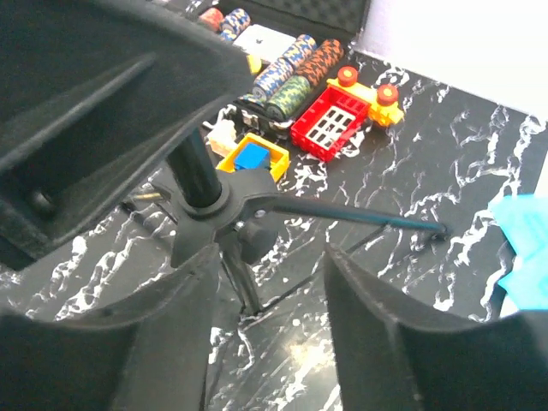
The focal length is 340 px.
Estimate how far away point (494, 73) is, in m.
0.49
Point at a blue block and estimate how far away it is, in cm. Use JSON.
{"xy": [253, 156], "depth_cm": 43.8}
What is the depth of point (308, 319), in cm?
36.2
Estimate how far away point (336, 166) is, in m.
0.46
